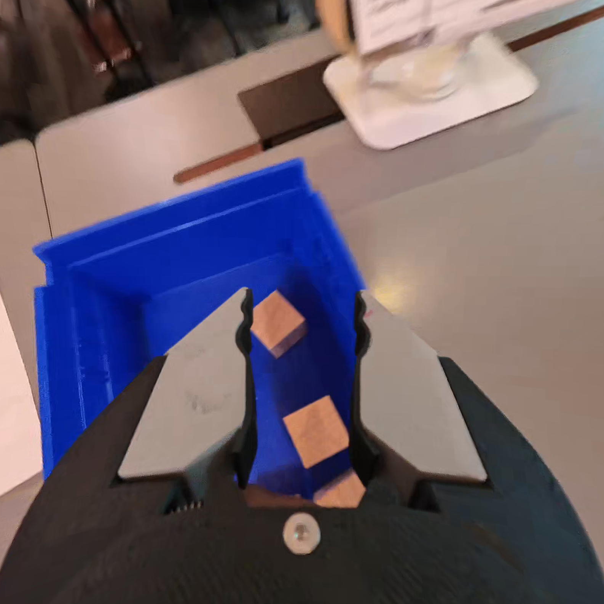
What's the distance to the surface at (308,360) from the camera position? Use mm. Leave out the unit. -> 283
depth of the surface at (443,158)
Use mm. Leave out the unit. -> 365
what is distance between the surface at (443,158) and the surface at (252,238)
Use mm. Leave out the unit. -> 245
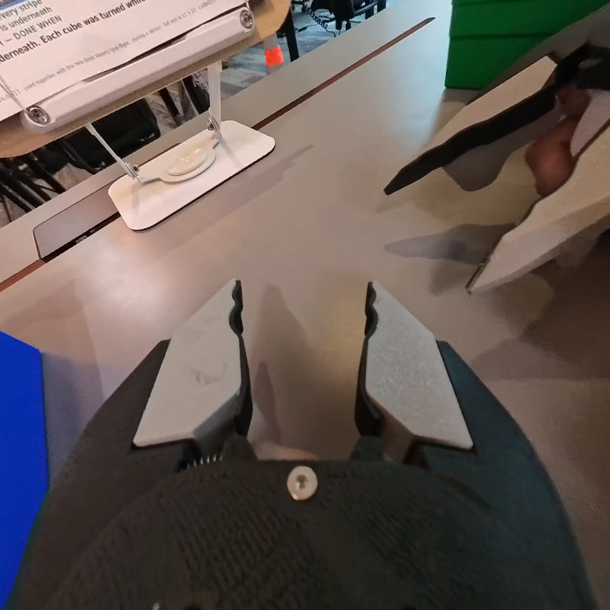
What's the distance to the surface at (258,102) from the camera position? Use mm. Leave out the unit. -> 453
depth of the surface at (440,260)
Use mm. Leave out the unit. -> 201
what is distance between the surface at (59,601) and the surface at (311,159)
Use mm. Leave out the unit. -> 363
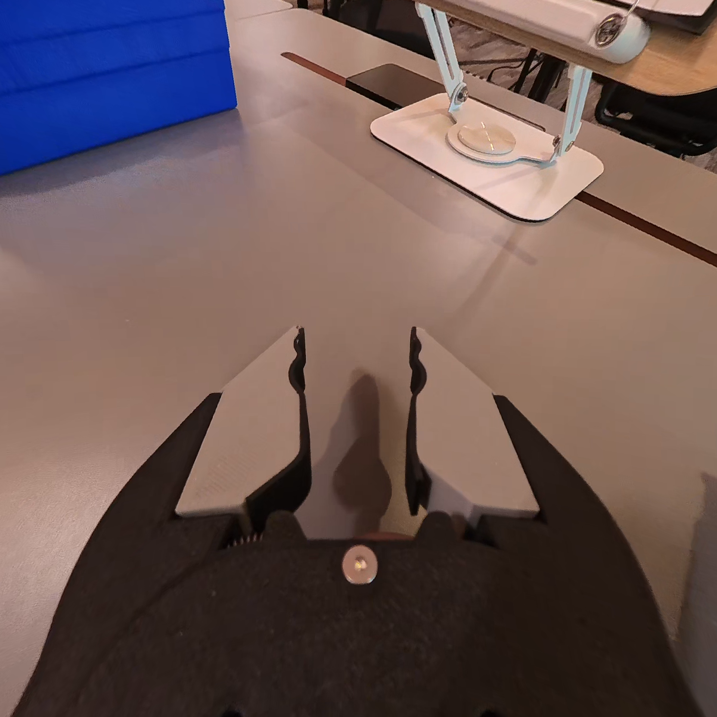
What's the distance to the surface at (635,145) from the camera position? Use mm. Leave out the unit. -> 365
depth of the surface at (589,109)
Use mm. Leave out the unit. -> 2230
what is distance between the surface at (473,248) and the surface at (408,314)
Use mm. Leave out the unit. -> 96
